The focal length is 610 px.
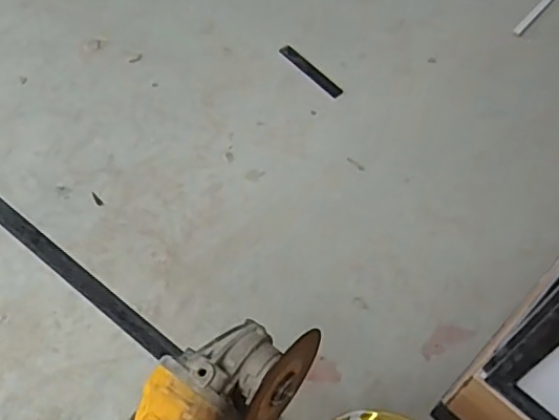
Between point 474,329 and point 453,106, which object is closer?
point 474,329

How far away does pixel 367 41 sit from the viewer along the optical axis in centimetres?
107.3

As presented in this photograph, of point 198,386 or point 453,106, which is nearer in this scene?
point 198,386

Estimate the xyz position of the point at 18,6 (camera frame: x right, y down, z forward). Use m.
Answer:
(-0.467, -0.363, 1.083)

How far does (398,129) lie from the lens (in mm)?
963

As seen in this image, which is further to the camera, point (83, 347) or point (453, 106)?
point (453, 106)

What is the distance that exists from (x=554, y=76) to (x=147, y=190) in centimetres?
67.9

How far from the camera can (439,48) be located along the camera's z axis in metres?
1.06

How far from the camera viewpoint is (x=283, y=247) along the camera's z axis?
863 millimetres

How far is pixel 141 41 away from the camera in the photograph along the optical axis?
1.07m

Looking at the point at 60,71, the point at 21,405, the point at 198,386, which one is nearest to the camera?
the point at 198,386

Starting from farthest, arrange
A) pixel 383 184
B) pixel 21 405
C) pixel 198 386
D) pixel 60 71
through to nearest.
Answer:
pixel 60 71 → pixel 383 184 → pixel 21 405 → pixel 198 386

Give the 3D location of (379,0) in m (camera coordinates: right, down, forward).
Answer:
(0.185, -0.390, 1.137)

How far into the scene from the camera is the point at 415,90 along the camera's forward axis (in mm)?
1005

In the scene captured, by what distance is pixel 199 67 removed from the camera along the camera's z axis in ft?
3.41

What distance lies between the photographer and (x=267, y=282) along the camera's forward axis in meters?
0.83

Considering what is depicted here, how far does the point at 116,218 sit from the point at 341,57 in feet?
1.55

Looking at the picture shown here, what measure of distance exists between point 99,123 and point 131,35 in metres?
0.21

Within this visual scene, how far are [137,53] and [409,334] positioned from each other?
656 mm

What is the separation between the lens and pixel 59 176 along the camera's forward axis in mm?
911

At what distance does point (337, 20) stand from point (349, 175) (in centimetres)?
34.0

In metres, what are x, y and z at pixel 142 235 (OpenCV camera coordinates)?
(-0.194, 0.036, 0.858)

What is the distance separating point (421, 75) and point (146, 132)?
0.47 m
